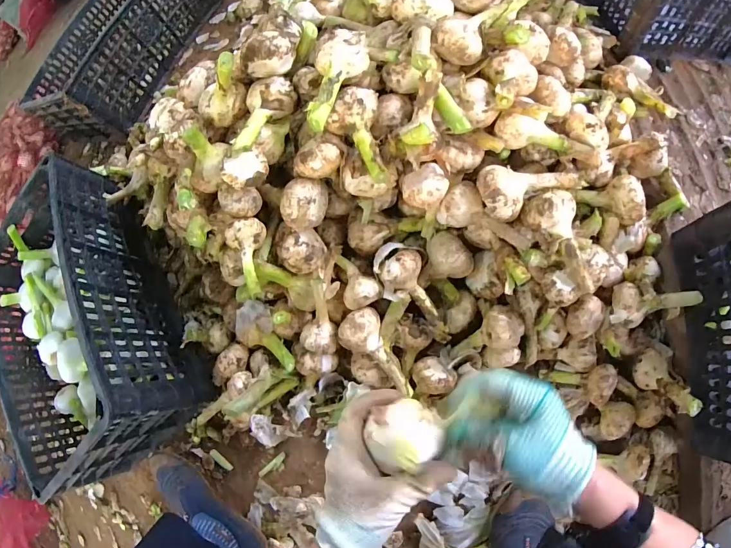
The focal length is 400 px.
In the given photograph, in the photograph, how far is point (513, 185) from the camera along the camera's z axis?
1.224 feet

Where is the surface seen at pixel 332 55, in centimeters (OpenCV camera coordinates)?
(-4.0, -21.4, 34.5)

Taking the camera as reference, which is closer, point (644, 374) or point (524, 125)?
point (524, 125)

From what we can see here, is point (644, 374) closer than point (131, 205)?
Yes

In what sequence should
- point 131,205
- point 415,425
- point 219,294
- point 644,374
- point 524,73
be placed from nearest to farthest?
point 415,425 < point 524,73 < point 644,374 < point 219,294 < point 131,205

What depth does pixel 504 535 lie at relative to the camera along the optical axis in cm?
39.7

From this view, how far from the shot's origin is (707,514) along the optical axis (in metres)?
0.303

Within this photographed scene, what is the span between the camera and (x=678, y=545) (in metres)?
0.175

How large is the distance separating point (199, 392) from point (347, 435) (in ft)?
1.169

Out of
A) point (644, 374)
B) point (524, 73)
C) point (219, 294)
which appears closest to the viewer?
point (524, 73)

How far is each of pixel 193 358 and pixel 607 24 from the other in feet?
2.714

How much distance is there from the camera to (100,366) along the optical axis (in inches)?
14.37

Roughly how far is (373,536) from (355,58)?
415 millimetres

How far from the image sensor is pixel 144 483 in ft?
1.849

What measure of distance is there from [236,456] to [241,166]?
417mm

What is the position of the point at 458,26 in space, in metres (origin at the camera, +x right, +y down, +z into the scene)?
(0.079, -0.250, 0.331)

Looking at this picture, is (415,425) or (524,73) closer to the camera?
(415,425)

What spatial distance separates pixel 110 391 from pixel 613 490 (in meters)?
0.482

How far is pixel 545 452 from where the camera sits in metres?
0.223

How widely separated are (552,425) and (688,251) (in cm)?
31.4

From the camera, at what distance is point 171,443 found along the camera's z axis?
0.548 m

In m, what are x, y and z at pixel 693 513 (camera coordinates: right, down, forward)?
(0.436, 0.316, 0.322)

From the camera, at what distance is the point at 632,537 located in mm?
196
